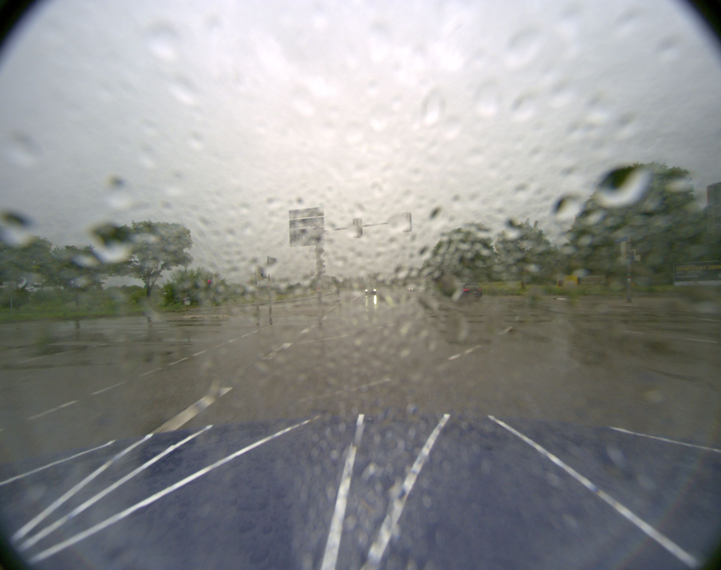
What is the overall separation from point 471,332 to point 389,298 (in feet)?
66.1

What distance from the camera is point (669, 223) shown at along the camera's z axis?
2033 centimetres

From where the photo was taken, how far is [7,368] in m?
6.08

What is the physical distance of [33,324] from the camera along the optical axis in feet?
64.3

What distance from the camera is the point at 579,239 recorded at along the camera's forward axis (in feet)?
82.2

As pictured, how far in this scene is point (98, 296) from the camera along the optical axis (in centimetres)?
7559

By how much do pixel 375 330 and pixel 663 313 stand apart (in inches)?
497

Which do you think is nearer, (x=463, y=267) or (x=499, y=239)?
(x=499, y=239)

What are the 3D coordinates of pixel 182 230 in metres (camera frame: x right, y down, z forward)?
(-20.11, -6.40, 28.29)

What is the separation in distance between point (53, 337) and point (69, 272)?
23.0 m

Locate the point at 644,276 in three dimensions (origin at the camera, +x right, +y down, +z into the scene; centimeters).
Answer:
(4567, -183, 4089)

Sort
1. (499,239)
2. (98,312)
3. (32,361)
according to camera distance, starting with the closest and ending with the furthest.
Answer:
1. (32,361)
2. (98,312)
3. (499,239)

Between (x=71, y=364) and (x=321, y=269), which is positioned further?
(x=321, y=269)

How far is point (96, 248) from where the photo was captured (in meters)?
28.9

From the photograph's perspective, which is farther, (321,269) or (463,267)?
(463,267)

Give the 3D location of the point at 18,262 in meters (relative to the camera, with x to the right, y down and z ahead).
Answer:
(-36.06, -2.65, 26.61)

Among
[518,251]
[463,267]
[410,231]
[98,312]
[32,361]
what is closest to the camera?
[32,361]

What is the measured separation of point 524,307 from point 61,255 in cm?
5305

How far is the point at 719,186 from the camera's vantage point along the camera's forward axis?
12.6 m

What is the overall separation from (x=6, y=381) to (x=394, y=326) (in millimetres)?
9693

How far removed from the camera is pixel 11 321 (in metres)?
19.2

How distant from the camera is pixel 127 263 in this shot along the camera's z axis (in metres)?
24.1

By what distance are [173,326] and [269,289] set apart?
4.85 m
